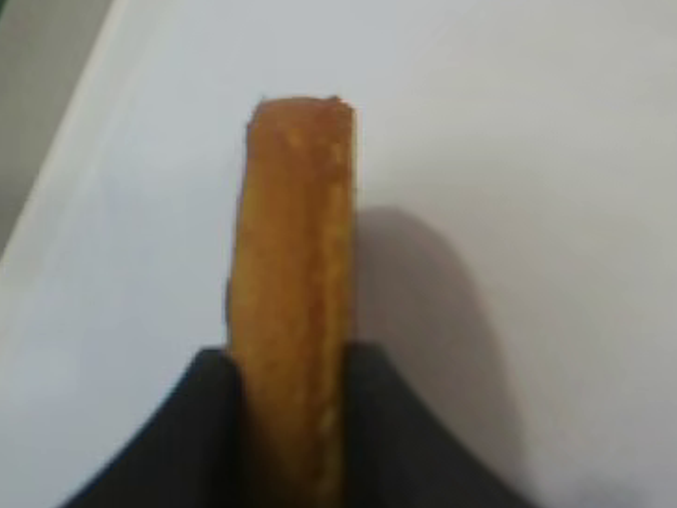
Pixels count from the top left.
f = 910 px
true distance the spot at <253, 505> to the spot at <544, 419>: 9 cm.
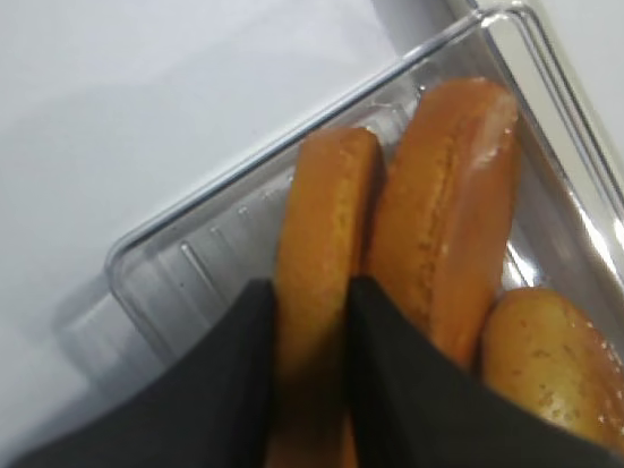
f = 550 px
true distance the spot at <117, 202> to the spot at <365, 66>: 10 cm.
